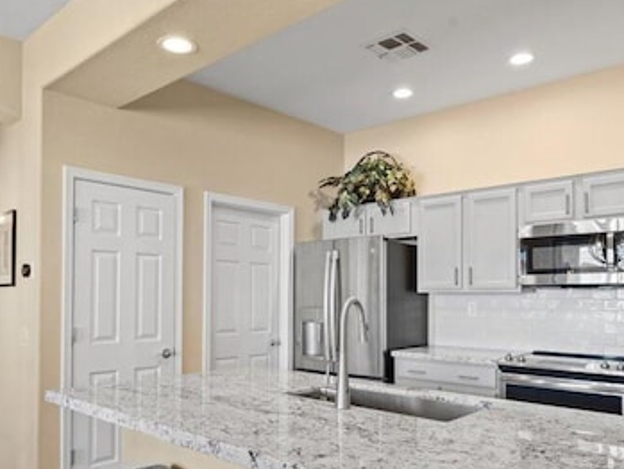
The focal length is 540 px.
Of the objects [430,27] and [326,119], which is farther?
[326,119]

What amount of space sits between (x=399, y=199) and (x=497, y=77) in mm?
1176

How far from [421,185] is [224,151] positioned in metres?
1.74

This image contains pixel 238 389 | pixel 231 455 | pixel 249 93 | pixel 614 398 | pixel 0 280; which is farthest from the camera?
pixel 249 93

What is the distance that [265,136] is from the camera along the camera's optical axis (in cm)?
467

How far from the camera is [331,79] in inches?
161

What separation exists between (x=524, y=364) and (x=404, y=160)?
7.22ft

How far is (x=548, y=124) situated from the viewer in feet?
13.5

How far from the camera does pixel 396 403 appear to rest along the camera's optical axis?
210 cm

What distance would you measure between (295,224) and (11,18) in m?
2.51

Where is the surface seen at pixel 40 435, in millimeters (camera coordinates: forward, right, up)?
(3162, -1646, -1221)

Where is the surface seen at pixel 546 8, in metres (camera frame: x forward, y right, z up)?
(3.06, 1.29, 1.23)

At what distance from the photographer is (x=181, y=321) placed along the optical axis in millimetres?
3868

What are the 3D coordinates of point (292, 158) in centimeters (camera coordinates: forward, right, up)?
(486, -17, 66)

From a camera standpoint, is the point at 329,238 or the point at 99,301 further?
the point at 329,238

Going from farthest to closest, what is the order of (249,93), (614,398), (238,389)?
(249,93)
(614,398)
(238,389)

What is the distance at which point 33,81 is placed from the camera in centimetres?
347

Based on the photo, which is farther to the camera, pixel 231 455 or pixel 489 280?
pixel 489 280

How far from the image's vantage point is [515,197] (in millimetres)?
3896

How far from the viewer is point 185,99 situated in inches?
162

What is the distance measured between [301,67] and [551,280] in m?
2.27

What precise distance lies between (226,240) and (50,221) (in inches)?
54.2

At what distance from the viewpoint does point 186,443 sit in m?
1.38
